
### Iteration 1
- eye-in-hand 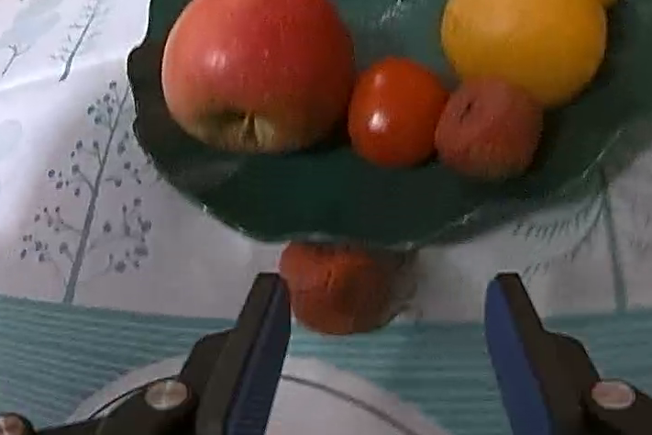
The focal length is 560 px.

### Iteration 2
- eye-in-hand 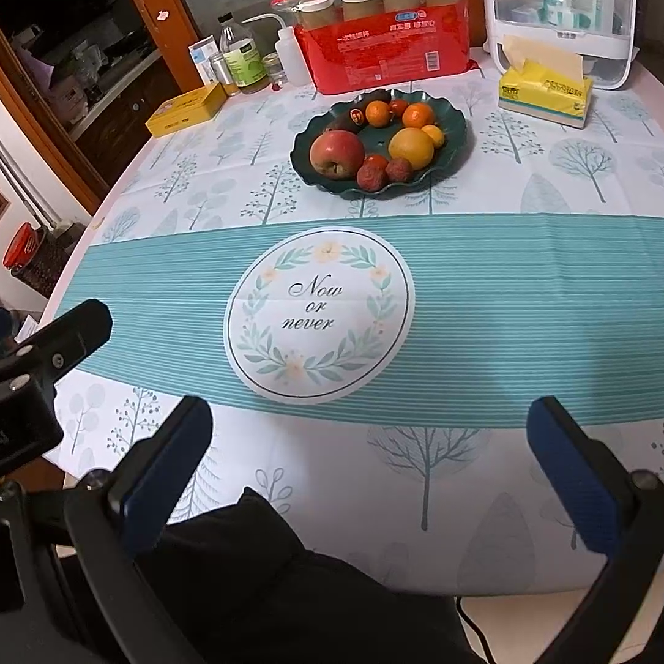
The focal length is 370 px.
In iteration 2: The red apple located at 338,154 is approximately 67 millimetres in width.
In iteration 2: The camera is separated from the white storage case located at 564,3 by 397 millimetres.
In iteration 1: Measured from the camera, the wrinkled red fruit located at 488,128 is 152 millimetres away.
